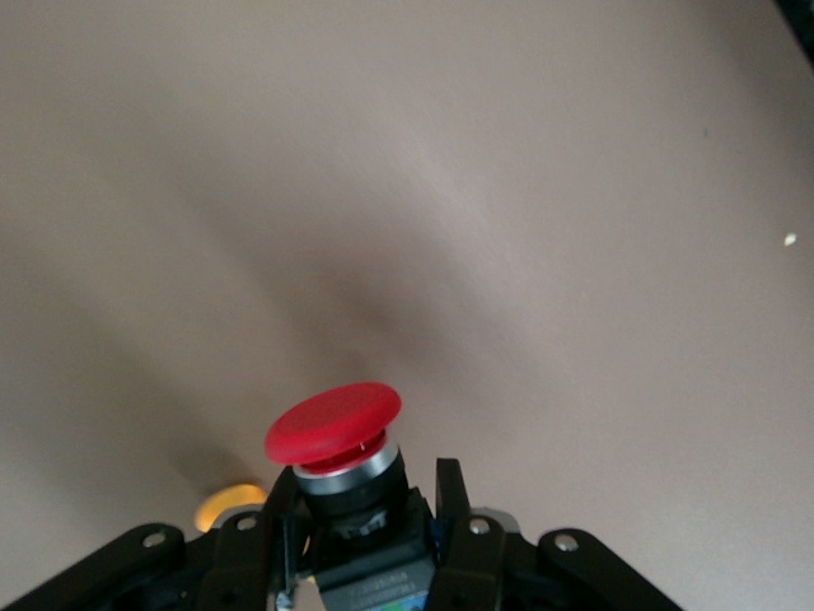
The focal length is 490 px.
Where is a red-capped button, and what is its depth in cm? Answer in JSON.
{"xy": [337, 420], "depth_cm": 13.0}
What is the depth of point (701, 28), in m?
0.263
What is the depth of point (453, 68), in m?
0.263
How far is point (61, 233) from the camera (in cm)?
27.3
